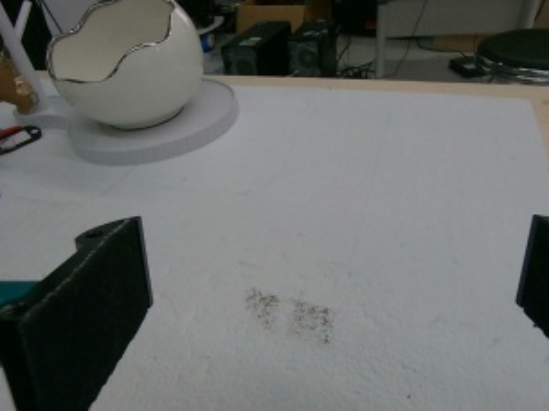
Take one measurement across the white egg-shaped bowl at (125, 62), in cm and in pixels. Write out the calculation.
Actual span ≈ 13.3 cm
Opposite edges: (47, 64), (202, 64)
Span in pixels = 202 - 47 = 155 px
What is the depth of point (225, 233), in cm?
26.0
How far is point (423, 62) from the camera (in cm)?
220.5
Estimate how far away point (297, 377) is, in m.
0.18
